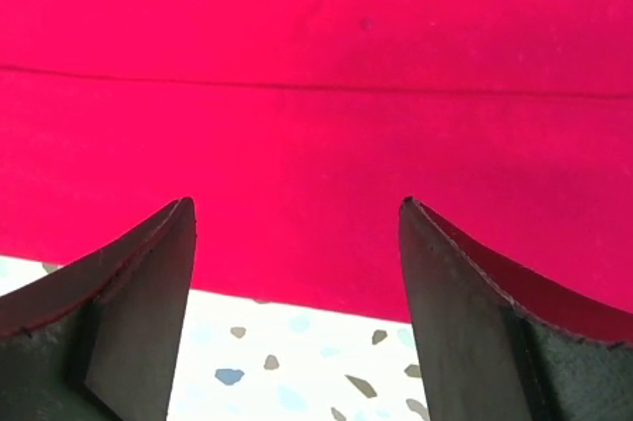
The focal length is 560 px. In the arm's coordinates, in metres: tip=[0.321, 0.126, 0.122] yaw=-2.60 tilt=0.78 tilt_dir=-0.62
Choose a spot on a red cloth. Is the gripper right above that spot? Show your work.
Red cloth: at (296, 14)
Spot straight below the gripper: (385, 147)
Gap right in the image: about -0.042 m
Gap up in the image: about 0.059 m
Image right, in the arm's axes = (cos(yaw), sin(yaw)) = (cos(-2.60), sin(-2.60)) = (-0.857, -0.516)
Image up, in the arm's axes = (-sin(yaw), cos(yaw)) = (0.516, -0.857)
Move = gap right * image right + gap up * image up = -0.042 * (-0.857, -0.516) + 0.059 * (0.516, -0.857) = (0.066, -0.029) m
Goal = tip + move = (0.321, 0.126) + (0.066, -0.029) = (0.387, 0.097) m
Distance to move = sqrt(0.066^2 + (-0.029)^2) = 0.072 m
Lined up (within 0.02 m)? 0.072 >= 0.02, so no
